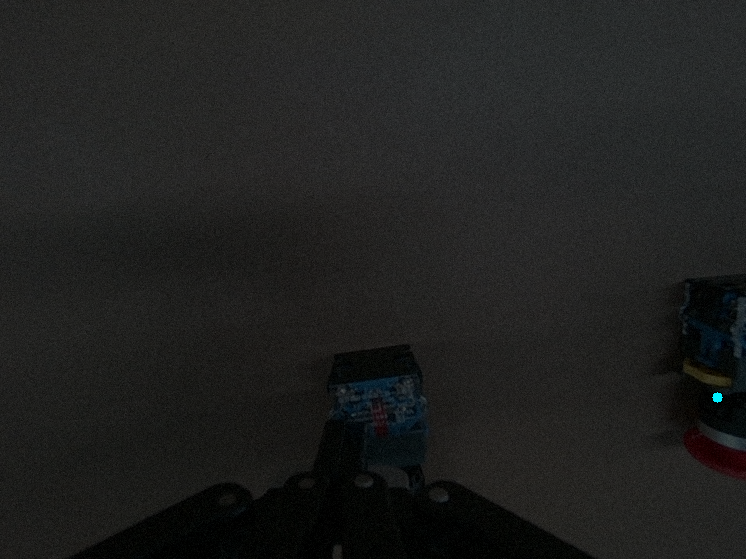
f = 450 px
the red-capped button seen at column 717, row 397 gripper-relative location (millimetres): 146 to the right / 12 up / 13 forward
